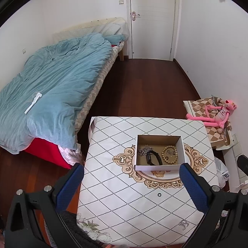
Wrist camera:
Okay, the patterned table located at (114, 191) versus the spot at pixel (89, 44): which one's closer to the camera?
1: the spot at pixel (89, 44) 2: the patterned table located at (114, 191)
2

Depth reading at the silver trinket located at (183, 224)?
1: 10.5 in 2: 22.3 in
1

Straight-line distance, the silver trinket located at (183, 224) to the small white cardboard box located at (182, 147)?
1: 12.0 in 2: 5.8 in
1

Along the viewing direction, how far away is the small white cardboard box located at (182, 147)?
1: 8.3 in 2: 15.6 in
2

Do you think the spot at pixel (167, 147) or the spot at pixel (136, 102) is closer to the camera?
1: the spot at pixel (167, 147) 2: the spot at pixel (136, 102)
1

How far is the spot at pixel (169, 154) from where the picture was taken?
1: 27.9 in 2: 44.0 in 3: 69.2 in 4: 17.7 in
4

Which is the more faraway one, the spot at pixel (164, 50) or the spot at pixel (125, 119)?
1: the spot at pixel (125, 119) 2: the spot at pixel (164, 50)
2

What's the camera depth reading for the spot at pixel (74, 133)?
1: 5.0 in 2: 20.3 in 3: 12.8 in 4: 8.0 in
2

